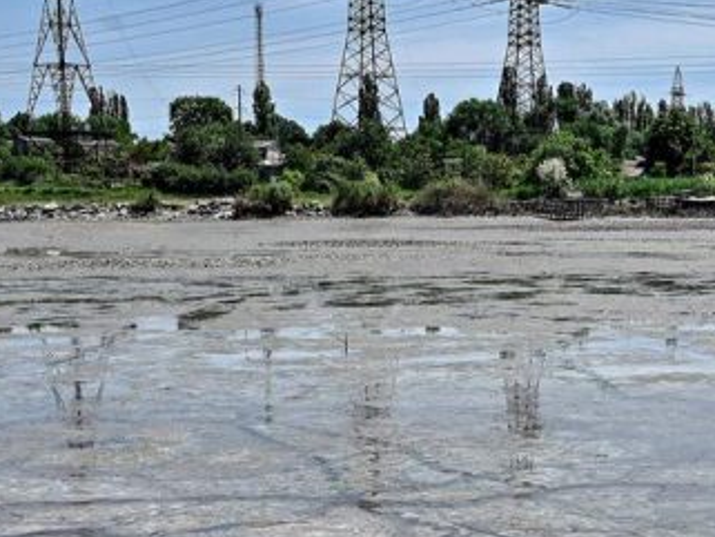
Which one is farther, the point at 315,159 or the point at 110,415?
the point at 315,159

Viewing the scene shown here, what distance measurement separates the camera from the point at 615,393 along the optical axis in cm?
857

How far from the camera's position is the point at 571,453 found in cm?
671

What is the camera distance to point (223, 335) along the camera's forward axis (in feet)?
39.5

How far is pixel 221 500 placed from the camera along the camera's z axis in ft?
19.0

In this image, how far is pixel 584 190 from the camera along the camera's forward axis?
2288 inches

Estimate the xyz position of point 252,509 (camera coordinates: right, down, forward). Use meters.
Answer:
(-0.47, 1.07, 5.60)

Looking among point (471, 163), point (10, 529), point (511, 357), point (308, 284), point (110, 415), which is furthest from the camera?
point (471, 163)

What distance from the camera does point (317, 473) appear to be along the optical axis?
20.6ft

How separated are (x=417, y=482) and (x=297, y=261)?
1756 cm

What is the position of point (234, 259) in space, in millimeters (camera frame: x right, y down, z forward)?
(-2388, -174, 24548)

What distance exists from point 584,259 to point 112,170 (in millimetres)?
49079

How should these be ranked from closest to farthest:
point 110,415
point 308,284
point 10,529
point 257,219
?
point 10,529
point 110,415
point 308,284
point 257,219

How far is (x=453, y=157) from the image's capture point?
69974 mm

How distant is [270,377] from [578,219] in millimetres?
40689

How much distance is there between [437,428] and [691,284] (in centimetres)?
1157

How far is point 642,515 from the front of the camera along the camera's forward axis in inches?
213

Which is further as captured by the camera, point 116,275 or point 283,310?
point 116,275

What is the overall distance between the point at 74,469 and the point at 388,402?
2.50 meters

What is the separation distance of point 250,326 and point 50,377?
3511 millimetres

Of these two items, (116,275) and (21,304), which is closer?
(21,304)

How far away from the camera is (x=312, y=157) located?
70780mm

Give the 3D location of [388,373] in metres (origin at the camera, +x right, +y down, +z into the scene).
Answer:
(0.24, 0.80, 9.57)
